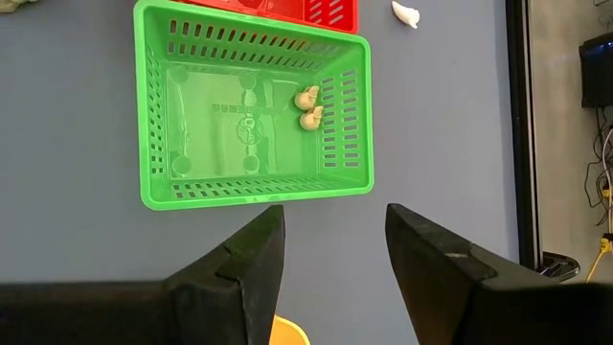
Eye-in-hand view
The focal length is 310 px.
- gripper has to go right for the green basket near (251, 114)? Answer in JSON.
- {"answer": false}
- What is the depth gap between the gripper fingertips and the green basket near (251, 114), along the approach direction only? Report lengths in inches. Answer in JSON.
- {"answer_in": 5.8}
